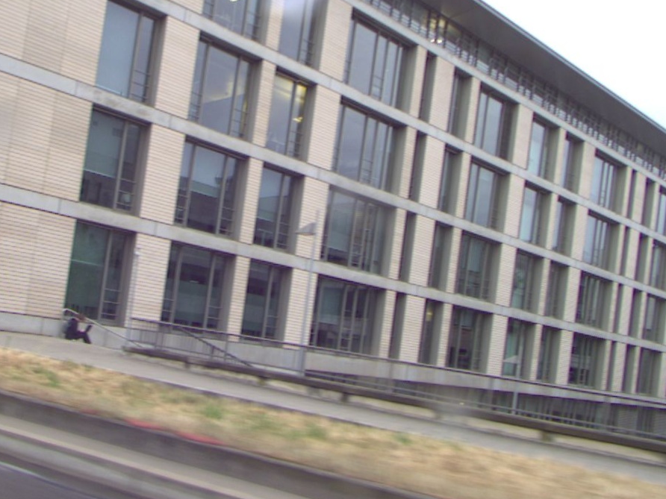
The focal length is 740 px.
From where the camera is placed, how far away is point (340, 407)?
1532 cm

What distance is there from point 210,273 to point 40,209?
7.30 metres

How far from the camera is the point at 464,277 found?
39.6m

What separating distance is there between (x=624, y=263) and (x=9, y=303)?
42.4m

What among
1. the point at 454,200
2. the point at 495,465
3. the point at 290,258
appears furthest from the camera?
the point at 454,200

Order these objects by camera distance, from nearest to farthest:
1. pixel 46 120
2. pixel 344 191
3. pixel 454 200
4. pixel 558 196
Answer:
1. pixel 46 120
2. pixel 344 191
3. pixel 454 200
4. pixel 558 196

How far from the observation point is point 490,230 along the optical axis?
4070cm

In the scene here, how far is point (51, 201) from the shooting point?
22067mm

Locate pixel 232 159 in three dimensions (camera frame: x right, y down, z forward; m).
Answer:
(-3.85, -3.27, 28.07)

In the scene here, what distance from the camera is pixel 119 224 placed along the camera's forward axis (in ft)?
78.4

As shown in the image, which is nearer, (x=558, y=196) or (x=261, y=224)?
(x=261, y=224)

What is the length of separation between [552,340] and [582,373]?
4174 millimetres

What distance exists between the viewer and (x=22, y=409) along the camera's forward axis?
21.3 feet

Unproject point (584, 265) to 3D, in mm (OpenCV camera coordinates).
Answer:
(14927, 1046, 47710)

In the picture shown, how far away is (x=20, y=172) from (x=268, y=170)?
10.5 meters

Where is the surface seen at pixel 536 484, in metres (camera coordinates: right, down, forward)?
(1.82, 2.07, 6.96)

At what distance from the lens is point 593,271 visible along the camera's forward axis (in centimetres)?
4881

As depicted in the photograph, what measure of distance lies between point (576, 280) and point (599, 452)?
34.5m

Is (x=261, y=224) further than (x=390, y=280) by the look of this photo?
No

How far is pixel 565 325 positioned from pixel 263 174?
24583 millimetres

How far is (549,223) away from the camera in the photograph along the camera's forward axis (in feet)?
147

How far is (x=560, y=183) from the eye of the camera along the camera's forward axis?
45.4 m
